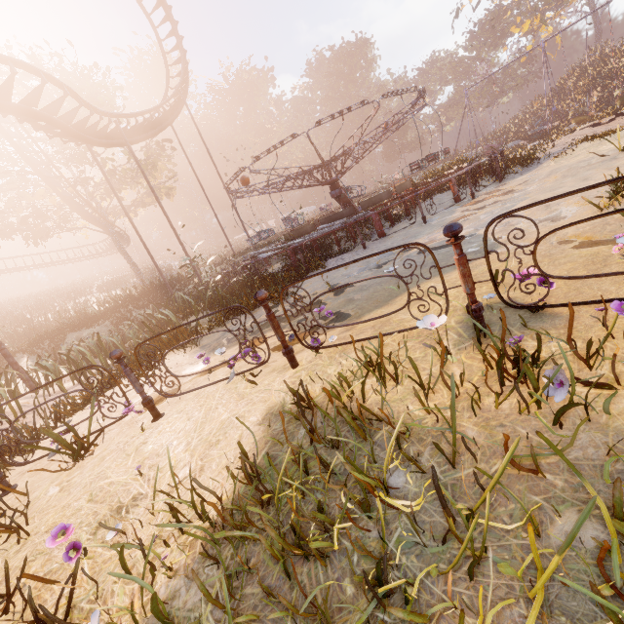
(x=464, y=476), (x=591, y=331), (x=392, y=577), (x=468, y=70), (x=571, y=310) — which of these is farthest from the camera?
(x=468, y=70)

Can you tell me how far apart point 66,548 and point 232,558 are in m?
1.33

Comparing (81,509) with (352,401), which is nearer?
(352,401)

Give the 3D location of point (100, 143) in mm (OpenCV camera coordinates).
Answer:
(-10307, -8212, 15234)

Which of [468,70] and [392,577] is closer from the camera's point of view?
[392,577]

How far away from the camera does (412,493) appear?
1.76m

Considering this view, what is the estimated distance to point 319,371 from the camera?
3322mm

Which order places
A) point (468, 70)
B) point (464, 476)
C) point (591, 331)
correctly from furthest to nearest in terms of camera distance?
point (468, 70), point (591, 331), point (464, 476)

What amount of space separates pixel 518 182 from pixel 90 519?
12.1 meters

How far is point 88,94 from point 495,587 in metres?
35.0

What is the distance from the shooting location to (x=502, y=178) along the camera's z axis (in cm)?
1119

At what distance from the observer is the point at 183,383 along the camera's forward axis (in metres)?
5.01

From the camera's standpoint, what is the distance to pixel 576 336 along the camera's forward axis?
2.23 metres

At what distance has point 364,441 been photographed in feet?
7.27

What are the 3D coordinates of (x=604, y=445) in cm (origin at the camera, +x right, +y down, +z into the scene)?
(146, 66, 156)

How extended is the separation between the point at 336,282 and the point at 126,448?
16.3 feet

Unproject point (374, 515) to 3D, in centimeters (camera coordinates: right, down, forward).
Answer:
(34, 111, 170)

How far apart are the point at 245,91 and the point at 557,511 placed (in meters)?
84.0

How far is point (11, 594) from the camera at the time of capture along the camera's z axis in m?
2.22

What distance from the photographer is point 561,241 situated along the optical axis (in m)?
4.04

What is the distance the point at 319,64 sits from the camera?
3137 inches

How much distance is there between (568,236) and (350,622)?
474 centimetres

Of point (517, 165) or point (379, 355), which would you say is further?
point (517, 165)
